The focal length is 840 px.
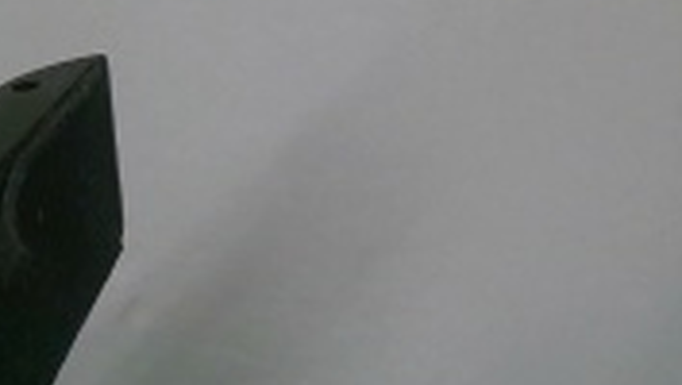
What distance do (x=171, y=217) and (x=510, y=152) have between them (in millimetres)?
73

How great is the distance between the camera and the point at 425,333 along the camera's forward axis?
0.159 meters

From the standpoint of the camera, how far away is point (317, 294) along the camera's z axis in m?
0.157

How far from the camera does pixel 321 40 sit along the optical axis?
7.10 inches

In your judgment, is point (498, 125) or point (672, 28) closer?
point (498, 125)

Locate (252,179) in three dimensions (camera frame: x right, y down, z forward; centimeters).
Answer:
(-1.7, -0.3, 16.3)

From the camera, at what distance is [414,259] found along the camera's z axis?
0.164 meters

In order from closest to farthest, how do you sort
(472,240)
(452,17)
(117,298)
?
(117,298) < (472,240) < (452,17)

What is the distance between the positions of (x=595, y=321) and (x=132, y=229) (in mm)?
91

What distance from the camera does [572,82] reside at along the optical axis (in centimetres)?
19.2

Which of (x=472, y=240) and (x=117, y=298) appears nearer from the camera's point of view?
(x=117, y=298)

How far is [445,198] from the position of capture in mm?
171

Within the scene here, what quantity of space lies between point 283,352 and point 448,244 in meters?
0.040

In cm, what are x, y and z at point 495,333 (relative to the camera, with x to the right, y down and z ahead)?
(2.9, 2.6, 16.2)

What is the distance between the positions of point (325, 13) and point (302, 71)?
0.017 meters

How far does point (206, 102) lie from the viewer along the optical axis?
0.549 ft

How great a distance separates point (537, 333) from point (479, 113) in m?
0.048

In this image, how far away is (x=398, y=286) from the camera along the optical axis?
6.33 inches

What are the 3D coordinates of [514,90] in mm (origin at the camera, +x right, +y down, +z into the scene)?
(39, -23, 187)

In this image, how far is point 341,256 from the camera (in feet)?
0.527

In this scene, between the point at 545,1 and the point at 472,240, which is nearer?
the point at 472,240

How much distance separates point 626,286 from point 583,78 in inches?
1.97

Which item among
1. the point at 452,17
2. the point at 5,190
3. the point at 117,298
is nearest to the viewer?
the point at 5,190
